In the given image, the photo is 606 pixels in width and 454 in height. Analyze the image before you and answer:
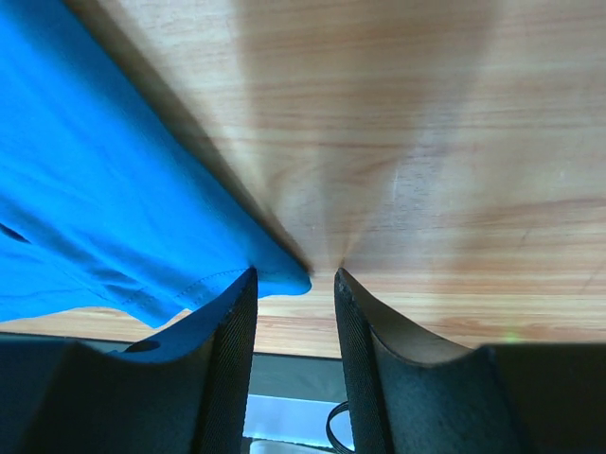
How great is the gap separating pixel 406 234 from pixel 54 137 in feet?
0.357

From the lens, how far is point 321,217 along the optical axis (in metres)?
0.122

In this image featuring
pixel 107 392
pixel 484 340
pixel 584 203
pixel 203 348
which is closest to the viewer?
pixel 107 392

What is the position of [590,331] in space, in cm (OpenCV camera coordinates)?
(13.5, 4.9, 16.8)

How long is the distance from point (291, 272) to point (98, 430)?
0.357 feet

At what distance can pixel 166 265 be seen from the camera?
0.495ft

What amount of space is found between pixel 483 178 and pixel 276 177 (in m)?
0.057

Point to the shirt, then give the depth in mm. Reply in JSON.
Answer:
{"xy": [105, 189], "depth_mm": 115}

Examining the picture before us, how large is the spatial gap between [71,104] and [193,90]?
0.096 feet

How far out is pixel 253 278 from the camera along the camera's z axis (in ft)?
0.431

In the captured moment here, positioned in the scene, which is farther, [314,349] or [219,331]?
[314,349]

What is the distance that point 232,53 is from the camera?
0.078 meters

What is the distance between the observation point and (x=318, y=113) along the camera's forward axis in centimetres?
8.8

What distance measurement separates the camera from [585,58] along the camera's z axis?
70 mm

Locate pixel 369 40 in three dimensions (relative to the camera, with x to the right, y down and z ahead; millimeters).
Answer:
(14, -37, 72)

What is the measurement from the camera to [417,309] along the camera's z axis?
171 mm

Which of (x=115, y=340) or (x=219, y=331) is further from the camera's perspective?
(x=115, y=340)

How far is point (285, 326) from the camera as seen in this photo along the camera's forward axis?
21.1 cm
